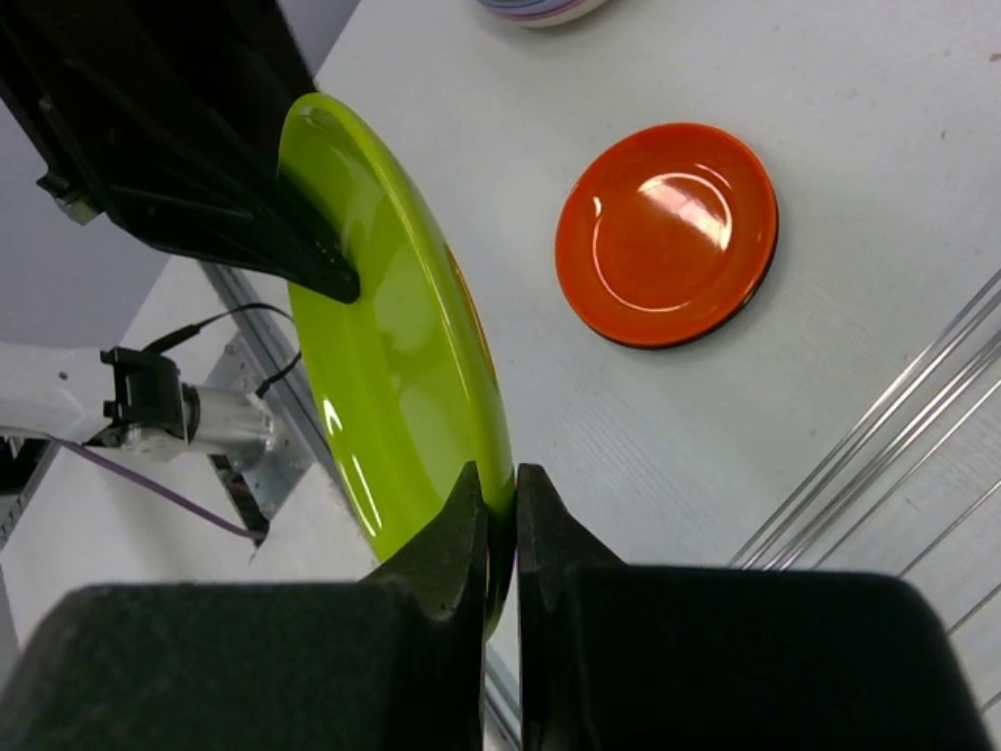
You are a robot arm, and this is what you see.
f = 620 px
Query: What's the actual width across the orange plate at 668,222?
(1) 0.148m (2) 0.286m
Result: 1
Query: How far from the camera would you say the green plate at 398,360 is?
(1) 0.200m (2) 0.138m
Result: 1
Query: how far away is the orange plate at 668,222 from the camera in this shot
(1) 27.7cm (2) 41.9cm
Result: 2
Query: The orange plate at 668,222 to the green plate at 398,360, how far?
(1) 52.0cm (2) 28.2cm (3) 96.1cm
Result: 2
